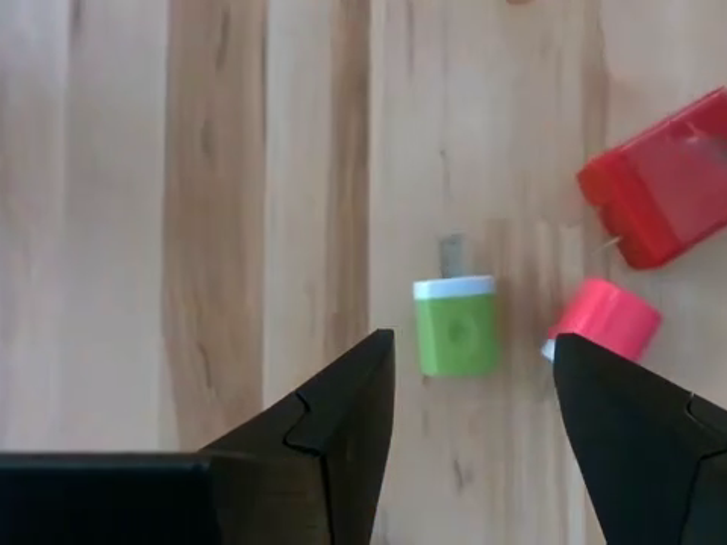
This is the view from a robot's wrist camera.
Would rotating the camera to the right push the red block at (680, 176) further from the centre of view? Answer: no
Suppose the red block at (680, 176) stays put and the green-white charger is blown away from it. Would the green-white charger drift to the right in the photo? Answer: no
